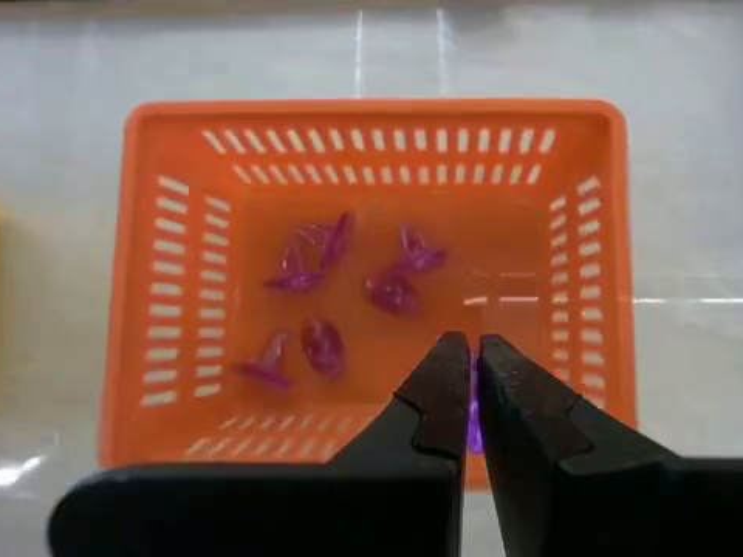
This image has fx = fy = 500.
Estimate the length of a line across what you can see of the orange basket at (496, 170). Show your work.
True size ~ 15.1 cm
Edges: (114, 284), (629, 275)
Size in the image = sqrt((629 - 114)**2 + (284 - 275)**2) = 515 px
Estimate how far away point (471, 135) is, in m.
0.164
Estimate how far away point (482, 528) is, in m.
0.192
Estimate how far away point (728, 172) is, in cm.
20.7
